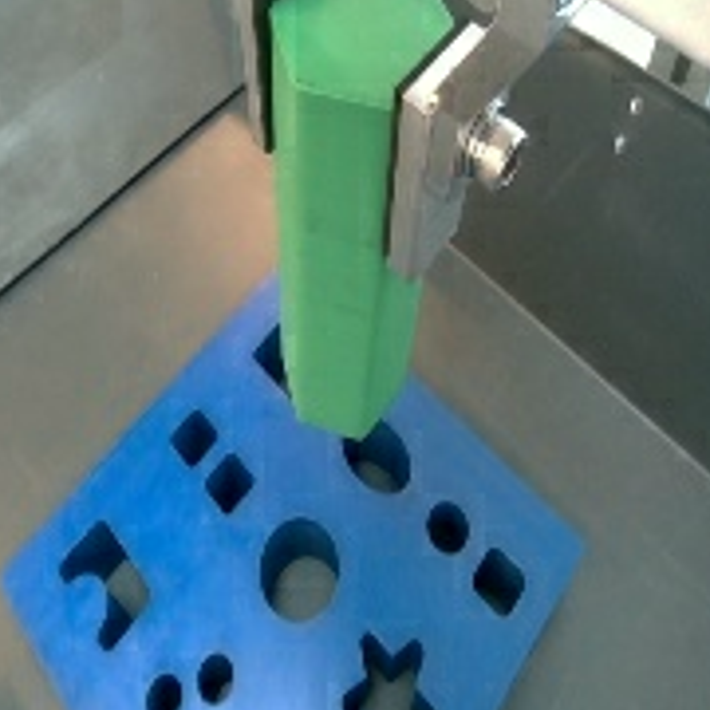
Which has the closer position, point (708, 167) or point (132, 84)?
point (708, 167)

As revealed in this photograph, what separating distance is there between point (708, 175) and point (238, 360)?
0.923 ft

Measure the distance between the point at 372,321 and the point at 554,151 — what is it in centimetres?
29.2

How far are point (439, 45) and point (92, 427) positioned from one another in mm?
382

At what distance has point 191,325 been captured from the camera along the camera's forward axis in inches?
18.28

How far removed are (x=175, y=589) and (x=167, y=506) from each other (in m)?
0.037

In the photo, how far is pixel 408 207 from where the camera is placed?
0.122m

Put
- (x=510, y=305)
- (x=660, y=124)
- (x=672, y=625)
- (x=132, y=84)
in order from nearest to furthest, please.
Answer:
(x=660, y=124), (x=672, y=625), (x=510, y=305), (x=132, y=84)

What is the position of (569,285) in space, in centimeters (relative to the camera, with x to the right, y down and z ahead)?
(14.8, -3.6, 43.2)

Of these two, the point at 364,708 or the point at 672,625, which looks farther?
the point at 672,625

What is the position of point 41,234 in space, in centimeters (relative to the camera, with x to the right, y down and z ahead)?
(-25.9, -7.4, 48.8)

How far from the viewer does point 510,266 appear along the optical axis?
461mm

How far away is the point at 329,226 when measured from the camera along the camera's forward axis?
5.34 inches

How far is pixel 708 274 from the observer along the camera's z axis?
36.3 centimetres

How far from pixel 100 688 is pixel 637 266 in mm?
358

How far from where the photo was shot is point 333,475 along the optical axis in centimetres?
36.0

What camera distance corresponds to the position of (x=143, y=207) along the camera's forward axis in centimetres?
51.5

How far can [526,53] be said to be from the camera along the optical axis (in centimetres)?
10.0

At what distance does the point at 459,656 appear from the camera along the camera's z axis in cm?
32.0

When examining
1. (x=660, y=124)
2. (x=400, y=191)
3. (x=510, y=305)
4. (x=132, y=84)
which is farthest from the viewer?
(x=132, y=84)

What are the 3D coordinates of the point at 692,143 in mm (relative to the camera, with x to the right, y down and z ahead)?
(182, -86, 338)

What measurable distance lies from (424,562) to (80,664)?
7.26 inches
